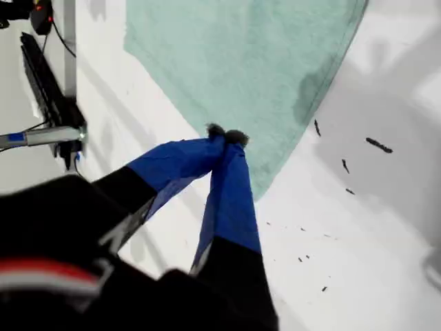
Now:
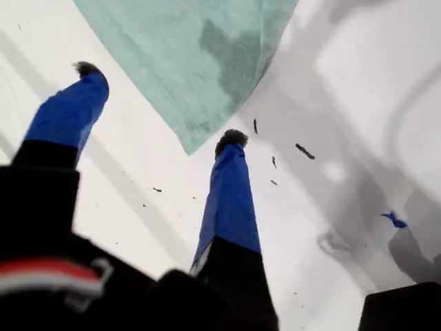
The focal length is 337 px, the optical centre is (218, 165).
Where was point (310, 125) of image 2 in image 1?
[378, 113]
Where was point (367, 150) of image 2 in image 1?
out of view
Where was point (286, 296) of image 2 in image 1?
out of view
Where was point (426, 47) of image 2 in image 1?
out of view
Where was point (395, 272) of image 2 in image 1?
out of view
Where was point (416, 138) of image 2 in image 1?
out of view
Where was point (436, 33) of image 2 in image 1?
out of view
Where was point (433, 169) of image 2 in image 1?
out of view
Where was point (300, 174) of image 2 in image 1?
[377, 174]
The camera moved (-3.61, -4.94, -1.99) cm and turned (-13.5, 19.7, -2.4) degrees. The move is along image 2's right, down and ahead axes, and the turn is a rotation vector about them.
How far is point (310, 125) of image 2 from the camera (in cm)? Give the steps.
Same point in image 1: (378, 113)
Lens distortion: small
With the camera's turn undone = (378, 113) rotated by (13.5, -19.7, 2.4) degrees = (260, 40)
Shift in y = 40 - 125 = -85 px
Pixels from centre = 40 - 165 = -125 px
Depth = (focal length * move down - pixels from centre * move ahead) / shift = (337 * (-4.94) - (-125) * (-1.99)) / (-85) = (-1664.78 - 248.75) / (-85) = -1913.53 / (-85) = 22.5 cm
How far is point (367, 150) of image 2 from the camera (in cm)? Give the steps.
Same point in image 1: out of view, so can't triangulate
Estimated depth ≈ 20.9 cm
